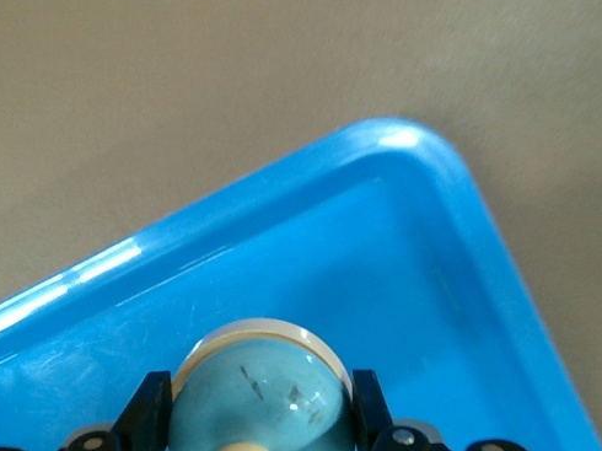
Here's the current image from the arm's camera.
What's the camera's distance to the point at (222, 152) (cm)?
Close to 22.8 centimeters.
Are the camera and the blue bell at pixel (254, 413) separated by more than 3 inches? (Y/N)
Y
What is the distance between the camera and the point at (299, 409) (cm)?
It's roughly 13.5 centimeters from the lens.
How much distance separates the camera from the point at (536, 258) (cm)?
It's roughly 22.4 centimeters from the lens.
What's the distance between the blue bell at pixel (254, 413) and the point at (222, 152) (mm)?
It comes to 132 millimeters.
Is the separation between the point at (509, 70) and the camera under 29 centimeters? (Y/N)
Y
